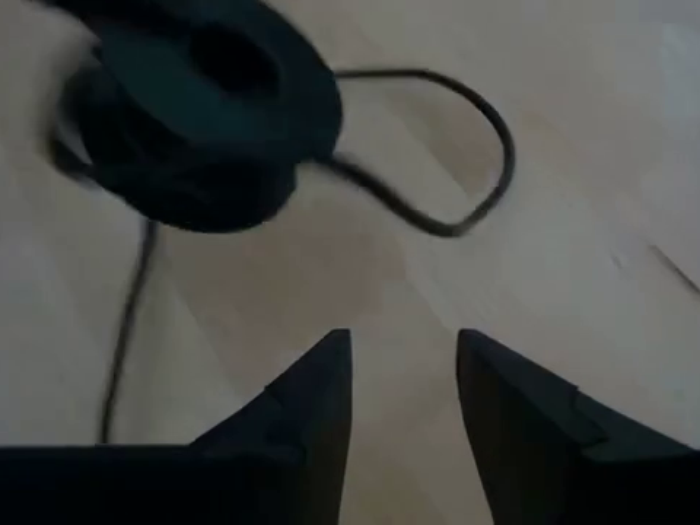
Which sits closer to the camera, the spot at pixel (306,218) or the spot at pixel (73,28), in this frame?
the spot at pixel (306,218)
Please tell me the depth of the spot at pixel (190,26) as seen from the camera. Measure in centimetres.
12.9 cm
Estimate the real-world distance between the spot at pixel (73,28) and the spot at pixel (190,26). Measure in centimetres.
19.8 cm
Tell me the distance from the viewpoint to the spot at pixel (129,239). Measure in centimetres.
22.6 cm
